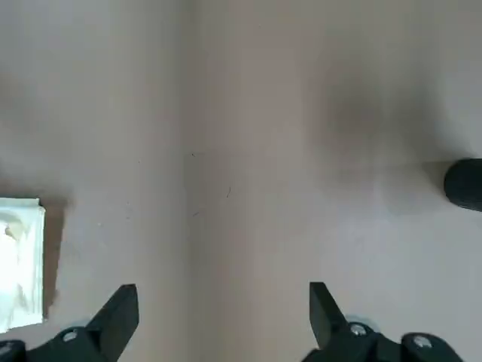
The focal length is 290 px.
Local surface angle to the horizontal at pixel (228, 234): 0 degrees
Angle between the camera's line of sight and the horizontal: 86 degrees
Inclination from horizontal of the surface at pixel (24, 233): 2 degrees
